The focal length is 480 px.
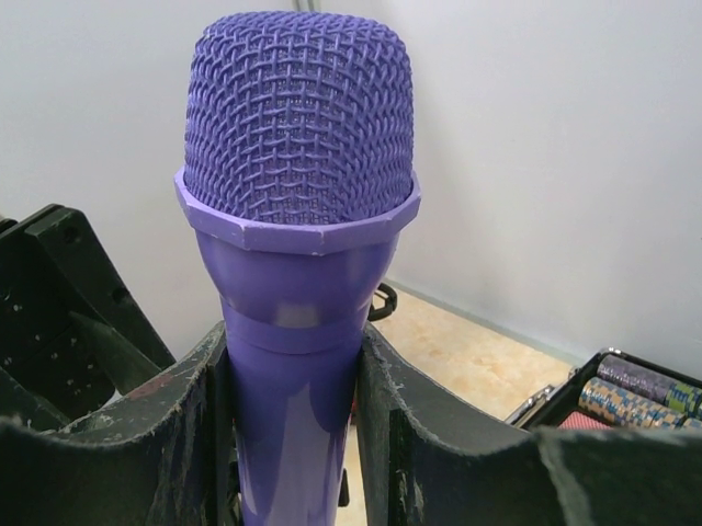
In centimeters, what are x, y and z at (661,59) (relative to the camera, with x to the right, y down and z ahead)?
(27.5, -18.1, 44.3)

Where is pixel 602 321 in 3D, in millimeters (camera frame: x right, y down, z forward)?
(307, 72, 605)

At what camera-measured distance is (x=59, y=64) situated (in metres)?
0.570

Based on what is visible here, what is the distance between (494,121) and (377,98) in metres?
0.566

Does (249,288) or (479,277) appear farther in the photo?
(479,277)

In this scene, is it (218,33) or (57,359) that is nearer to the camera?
(218,33)

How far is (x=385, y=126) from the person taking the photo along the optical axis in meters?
0.082

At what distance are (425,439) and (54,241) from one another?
0.171 m

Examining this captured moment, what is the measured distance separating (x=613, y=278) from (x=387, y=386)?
561 millimetres

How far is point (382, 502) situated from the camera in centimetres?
9.0

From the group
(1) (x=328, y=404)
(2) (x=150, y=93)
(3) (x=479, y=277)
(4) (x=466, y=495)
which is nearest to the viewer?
(4) (x=466, y=495)

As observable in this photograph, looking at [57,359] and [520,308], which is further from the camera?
[520,308]

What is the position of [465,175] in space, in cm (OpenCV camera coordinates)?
(15.6, -12.0, 67.1)

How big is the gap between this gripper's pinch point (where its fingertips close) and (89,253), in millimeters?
101

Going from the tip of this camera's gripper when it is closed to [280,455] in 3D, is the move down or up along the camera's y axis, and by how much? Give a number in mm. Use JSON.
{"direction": "down", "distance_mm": 28}

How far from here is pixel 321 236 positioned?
0.264ft

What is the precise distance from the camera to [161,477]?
5.9 centimetres

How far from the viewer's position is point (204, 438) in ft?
0.283

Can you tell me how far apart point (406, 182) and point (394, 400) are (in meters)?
0.040

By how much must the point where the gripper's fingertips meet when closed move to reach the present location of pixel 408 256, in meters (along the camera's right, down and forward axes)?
(0.115, -0.032, 0.697)

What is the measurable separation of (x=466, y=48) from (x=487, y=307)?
37.2 centimetres

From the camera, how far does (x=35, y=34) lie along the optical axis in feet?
1.793

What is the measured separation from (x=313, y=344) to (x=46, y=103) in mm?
645

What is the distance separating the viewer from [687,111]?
0.446 m

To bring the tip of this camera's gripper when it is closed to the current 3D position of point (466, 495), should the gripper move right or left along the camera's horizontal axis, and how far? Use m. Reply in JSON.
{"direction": "right", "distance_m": 0.029}

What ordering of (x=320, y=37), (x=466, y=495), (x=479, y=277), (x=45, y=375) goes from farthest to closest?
(x=479, y=277) → (x=45, y=375) → (x=320, y=37) → (x=466, y=495)

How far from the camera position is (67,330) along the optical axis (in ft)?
0.630
